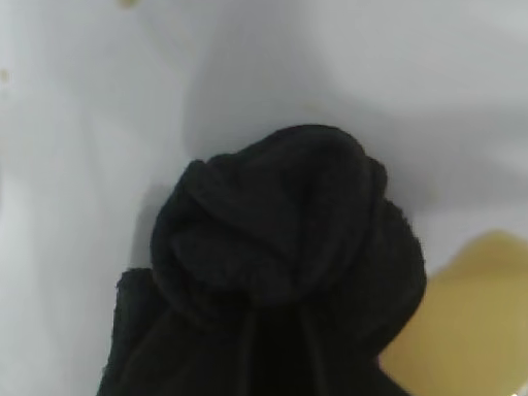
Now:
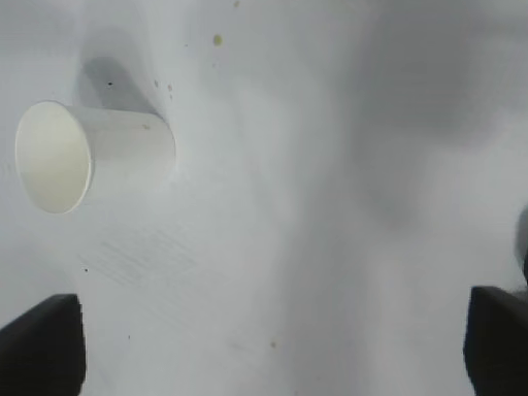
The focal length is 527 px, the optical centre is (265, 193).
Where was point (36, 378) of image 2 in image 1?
on the gripper
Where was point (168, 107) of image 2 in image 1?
out of view
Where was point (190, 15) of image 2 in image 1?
out of view
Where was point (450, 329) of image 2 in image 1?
out of view
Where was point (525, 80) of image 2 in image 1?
out of view
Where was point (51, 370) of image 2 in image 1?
on the gripper
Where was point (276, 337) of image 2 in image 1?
out of view
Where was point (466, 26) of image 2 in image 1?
out of view
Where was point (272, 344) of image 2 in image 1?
out of view
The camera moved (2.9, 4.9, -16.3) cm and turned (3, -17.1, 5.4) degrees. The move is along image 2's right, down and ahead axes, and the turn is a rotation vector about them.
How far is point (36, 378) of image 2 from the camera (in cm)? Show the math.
Match in image 1: it moves with the camera, so can't triangulate
Depth ≈ 9.9 cm
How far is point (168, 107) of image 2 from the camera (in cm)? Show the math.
Match in image 1: out of view, so can't triangulate
Depth ≈ 36.2 cm
